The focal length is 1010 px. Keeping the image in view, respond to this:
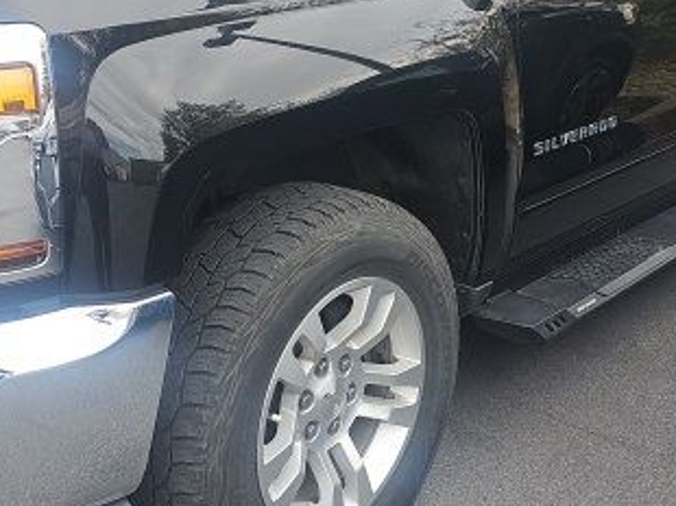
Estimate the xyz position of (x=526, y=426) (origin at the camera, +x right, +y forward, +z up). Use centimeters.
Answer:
(53, 303, -49)

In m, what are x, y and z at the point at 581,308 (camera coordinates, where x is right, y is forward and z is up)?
(0.64, 2.79, -0.14)

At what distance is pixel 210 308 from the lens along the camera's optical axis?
189 cm

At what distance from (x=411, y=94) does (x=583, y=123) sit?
31.1 inches

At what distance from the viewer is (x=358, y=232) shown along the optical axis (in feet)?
6.77

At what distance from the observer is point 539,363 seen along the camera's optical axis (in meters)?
3.42

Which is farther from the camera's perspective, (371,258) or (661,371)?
(661,371)

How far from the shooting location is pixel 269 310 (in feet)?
6.28

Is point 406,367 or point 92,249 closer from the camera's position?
point 92,249

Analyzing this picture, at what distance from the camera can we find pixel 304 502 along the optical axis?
2.25 meters

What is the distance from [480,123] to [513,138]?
132mm

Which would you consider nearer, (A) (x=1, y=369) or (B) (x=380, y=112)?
(A) (x=1, y=369)

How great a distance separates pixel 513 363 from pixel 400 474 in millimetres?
1112

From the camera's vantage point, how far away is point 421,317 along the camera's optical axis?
2.33 m

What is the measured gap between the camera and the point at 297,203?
204 cm

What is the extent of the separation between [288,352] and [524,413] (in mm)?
1259

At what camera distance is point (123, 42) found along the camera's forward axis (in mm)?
1654

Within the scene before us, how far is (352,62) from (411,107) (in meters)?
0.21

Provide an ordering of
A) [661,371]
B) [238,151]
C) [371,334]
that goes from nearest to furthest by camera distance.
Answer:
[238,151] → [371,334] → [661,371]

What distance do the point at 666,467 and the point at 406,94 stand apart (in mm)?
1343

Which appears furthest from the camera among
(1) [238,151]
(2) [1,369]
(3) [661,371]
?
(3) [661,371]

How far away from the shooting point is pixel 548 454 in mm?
2886

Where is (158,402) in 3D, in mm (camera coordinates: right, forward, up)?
(-312, 1750, -257)
